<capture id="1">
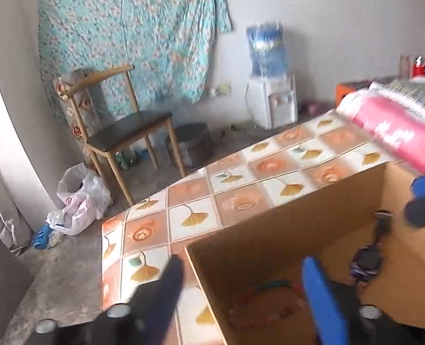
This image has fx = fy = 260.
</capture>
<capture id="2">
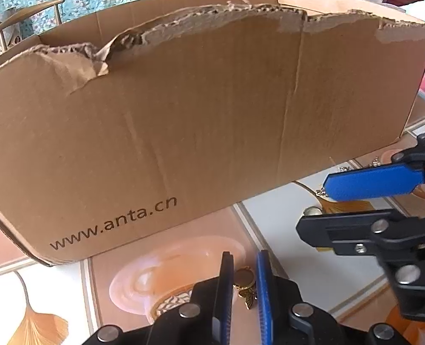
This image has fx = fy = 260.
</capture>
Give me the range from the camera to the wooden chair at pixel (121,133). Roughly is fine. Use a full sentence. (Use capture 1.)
The camera sees the wooden chair at pixel (121,133) at a depth of 119 centimetres.
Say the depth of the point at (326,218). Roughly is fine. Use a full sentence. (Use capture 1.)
The point at (326,218) lies at roughly 33 centimetres from the camera.
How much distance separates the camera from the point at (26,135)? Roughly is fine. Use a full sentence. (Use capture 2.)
The camera is separated from the point at (26,135) by 8 centimetres.
